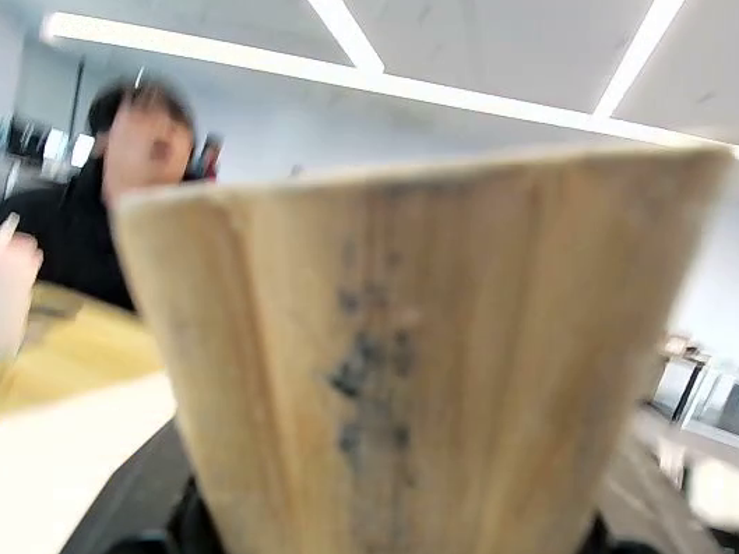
Is the point at (338, 229) at less than 0.02 meters from the camera?

No.

What's the length of the vector from the point at (6, 374) to the point at (618, 331) (m)?

0.702

Depth estimate for the point at (4, 391), please. Measure in m.

0.506

depth of the point at (319, 328)
Measure in m.

0.050

I'd like to know which is nearer the camera: the point at (618, 331) or the point at (126, 151).

point at (618, 331)

